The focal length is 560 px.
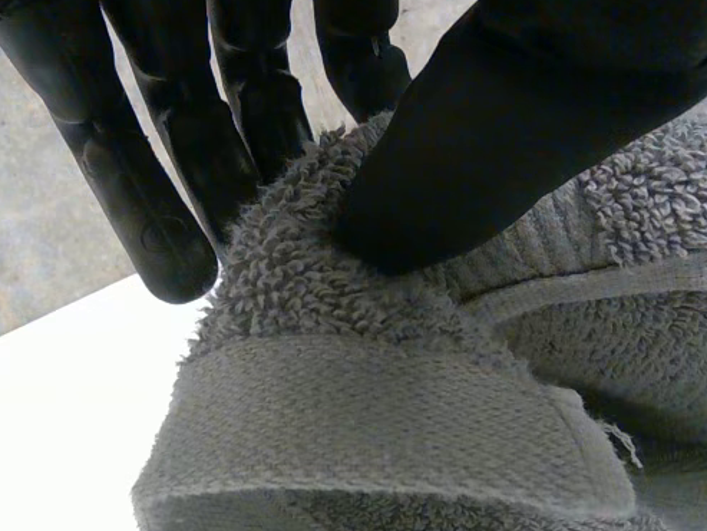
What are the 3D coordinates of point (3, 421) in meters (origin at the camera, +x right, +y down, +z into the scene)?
(-0.290, 0.129, 0.447)

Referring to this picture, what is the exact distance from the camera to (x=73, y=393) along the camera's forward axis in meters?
0.443

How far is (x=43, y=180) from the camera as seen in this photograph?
64.8 centimetres

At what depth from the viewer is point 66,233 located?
0.670 m

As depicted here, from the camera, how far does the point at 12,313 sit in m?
0.669

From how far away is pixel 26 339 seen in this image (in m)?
0.619

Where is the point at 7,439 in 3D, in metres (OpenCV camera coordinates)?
(-0.263, 0.133, 0.410)

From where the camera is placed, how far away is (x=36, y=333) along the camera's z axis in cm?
62.8

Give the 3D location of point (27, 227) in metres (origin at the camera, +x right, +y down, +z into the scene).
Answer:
(-0.386, -0.045, 0.653)

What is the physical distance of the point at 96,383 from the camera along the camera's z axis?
447mm

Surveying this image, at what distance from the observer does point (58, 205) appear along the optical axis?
65.9cm

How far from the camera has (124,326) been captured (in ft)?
1.801
